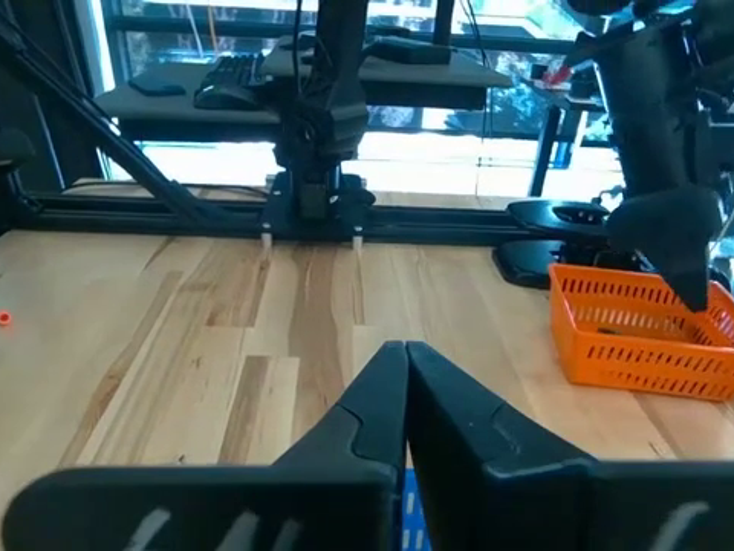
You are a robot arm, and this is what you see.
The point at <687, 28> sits 35 centimetres from the camera.
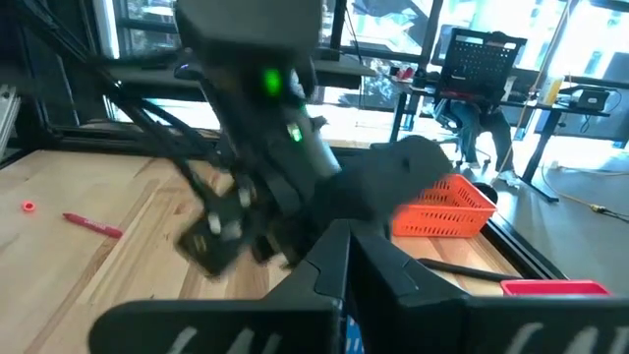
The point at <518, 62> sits 212 centimetres from the camera.
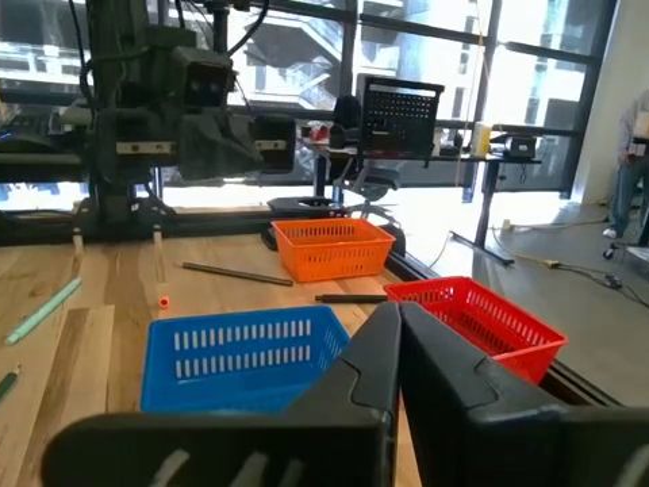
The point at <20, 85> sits 296 centimetres from the camera.
